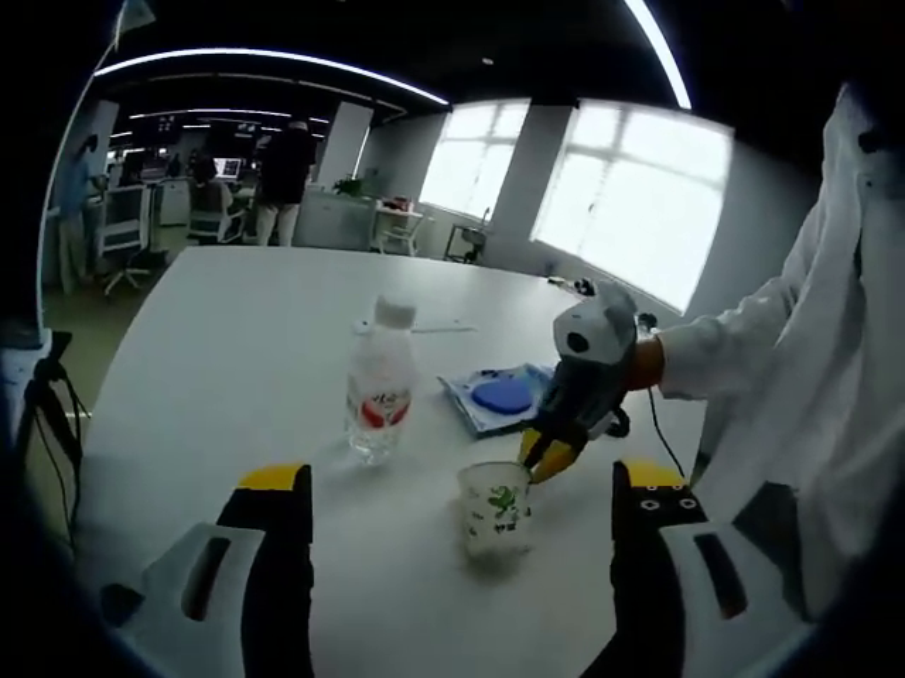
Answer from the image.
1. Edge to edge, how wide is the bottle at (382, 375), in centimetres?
5.5 centimetres
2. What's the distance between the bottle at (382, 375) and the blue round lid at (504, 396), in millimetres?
263 millimetres
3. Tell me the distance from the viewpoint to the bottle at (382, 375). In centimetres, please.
23.1 centimetres
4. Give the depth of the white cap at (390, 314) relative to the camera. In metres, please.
0.220 metres
